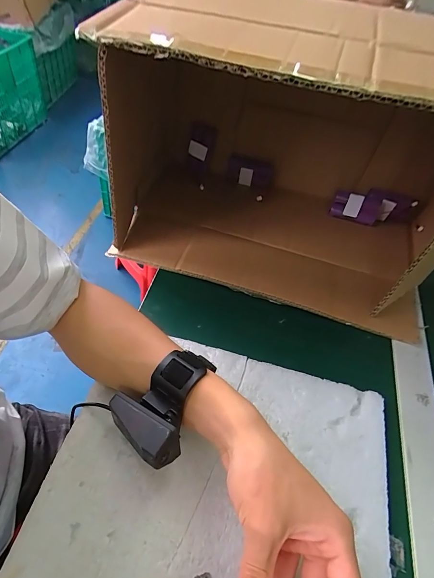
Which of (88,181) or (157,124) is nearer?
(157,124)

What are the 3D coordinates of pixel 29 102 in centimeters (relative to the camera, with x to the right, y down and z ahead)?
(-116.2, -107.4, 214.7)

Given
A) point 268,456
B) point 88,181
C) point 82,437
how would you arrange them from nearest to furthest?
1. point 268,456
2. point 82,437
3. point 88,181

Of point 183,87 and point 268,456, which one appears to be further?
point 183,87

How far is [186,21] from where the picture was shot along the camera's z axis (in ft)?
1.251

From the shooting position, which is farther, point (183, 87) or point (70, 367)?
point (70, 367)

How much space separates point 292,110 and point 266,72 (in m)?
0.303

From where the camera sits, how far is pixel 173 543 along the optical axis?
20.7 centimetres

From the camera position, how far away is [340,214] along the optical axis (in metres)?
0.562

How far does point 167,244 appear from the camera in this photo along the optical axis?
473 mm

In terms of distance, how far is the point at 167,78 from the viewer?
0.573 meters

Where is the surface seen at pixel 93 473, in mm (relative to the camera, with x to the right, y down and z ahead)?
(-103, 154, 230)

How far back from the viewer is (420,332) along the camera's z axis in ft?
1.405

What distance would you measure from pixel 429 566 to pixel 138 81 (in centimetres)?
73.0

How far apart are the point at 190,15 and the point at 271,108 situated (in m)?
0.219

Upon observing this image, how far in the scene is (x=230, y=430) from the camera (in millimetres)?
214

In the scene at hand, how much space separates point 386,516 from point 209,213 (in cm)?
44.8

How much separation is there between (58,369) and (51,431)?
0.728 m

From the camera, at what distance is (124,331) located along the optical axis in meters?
0.278

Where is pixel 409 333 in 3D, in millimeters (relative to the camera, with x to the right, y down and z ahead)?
(227, 64, 422)

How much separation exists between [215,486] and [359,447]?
141 millimetres

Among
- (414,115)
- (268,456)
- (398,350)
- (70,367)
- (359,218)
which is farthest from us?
(70,367)

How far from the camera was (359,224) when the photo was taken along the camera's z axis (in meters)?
0.561
